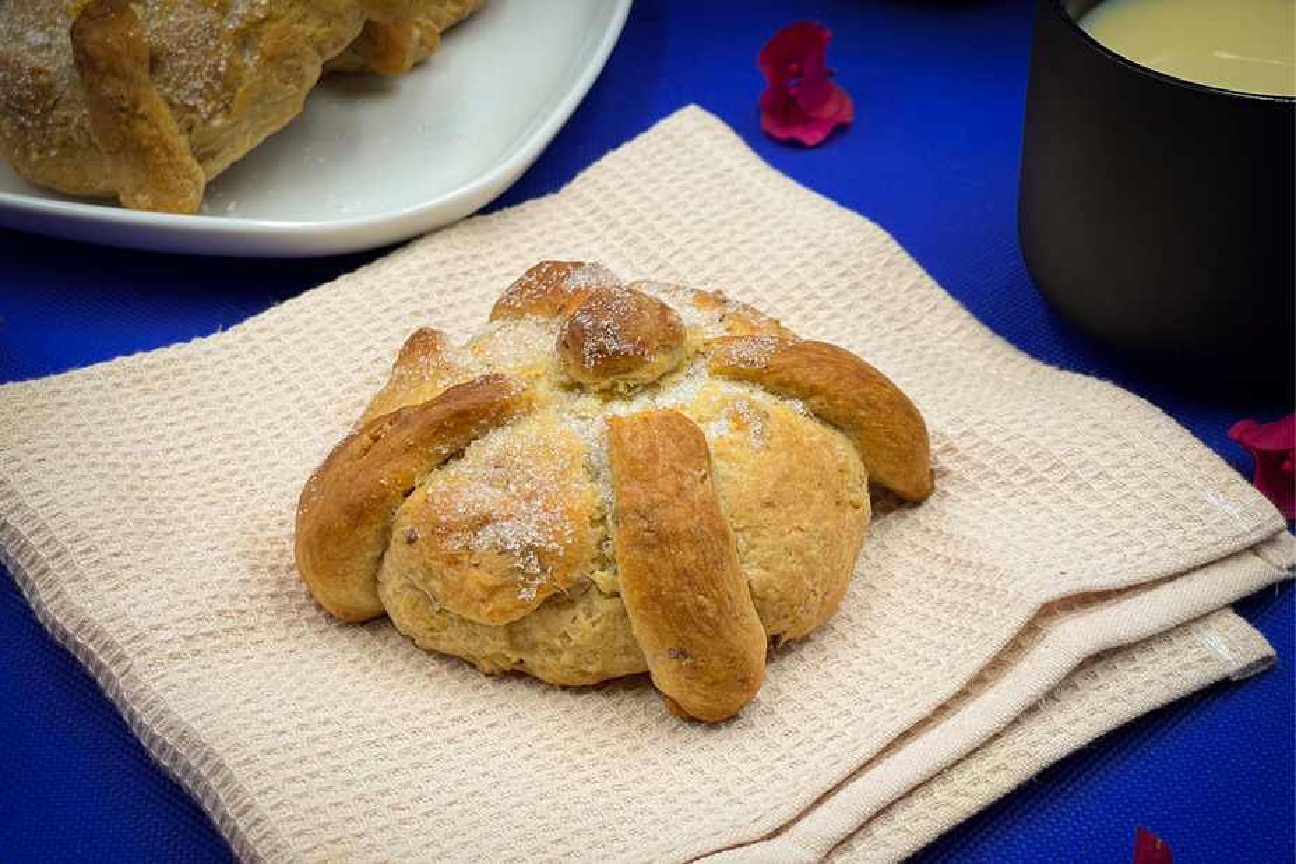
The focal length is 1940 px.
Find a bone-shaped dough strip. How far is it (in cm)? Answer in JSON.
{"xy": [680, 568], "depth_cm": 33.7}
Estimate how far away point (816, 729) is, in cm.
34.4
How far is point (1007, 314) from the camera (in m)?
0.44
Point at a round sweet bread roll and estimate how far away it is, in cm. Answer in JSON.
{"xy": [609, 490], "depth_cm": 34.6}
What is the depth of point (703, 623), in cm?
33.7
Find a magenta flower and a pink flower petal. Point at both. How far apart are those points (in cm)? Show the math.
Magenta flower: pixel (800, 85), depth ≈ 48.8 cm
Pink flower petal: pixel (805, 110), depth ≈ 48.8 cm
Difference across the image ≈ 0.7 cm
Depth difference = 48.8 − 48.8 = 0.0 cm
Distance = √(difference across the image² + depth difference²) = √(0.7² + 0.0²) = 0.7 cm
